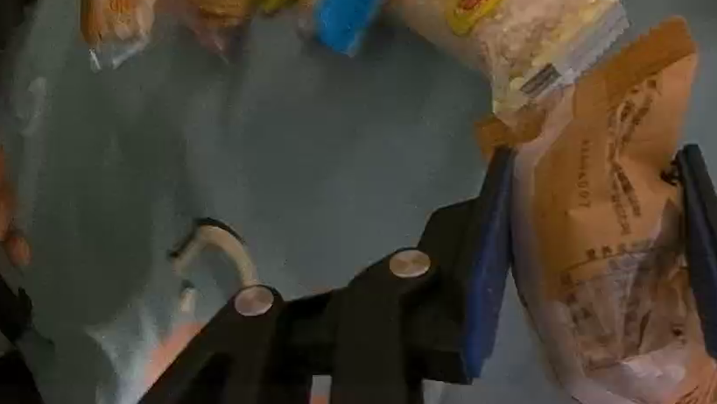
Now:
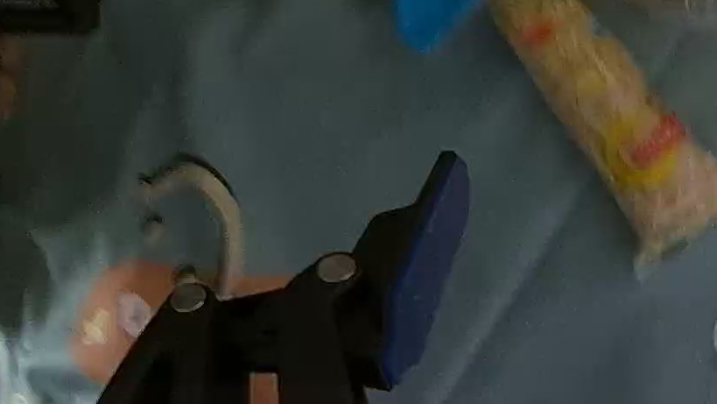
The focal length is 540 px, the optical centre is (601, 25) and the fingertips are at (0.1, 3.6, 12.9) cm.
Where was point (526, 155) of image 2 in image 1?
[472, 131]
